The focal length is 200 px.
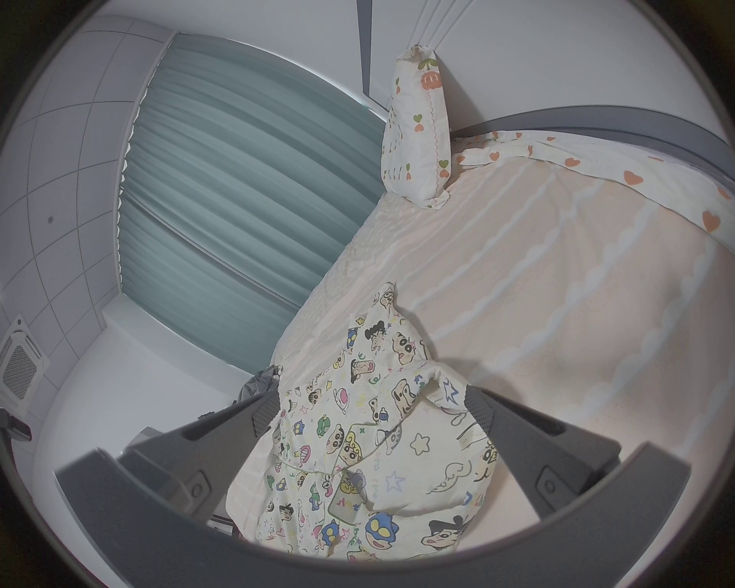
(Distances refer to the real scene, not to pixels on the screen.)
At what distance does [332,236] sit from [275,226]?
1.558 ft

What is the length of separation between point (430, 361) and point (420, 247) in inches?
10.66

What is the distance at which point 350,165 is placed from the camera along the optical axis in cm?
125.3

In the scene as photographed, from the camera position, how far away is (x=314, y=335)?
2.363ft

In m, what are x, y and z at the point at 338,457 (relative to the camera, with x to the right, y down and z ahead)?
(-0.040, 0.229, 0.230)

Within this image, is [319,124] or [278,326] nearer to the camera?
[319,124]

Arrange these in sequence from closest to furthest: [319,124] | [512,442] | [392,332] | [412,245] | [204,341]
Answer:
[512,442], [392,332], [412,245], [319,124], [204,341]

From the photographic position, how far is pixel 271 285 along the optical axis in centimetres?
174.8

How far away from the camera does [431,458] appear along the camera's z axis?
0.484ft

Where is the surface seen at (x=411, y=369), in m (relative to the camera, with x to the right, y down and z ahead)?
(0.049, 0.083, 0.207)

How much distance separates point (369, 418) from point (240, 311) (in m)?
2.143

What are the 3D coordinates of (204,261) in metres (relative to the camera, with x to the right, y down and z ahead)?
(-1.562, -0.317, 1.565)

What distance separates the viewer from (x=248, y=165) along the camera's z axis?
1178 millimetres

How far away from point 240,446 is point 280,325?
2160mm

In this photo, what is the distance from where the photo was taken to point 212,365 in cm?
224.3

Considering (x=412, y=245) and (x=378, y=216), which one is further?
(x=378, y=216)

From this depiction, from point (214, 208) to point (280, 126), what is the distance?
85.9cm

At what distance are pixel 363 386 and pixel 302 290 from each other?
5.318 ft

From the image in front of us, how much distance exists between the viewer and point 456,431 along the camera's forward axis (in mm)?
146

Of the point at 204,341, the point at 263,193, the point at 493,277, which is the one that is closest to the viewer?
the point at 493,277

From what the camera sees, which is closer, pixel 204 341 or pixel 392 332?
pixel 392 332

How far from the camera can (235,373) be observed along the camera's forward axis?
239.4 centimetres

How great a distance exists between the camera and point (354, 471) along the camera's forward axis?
209 millimetres
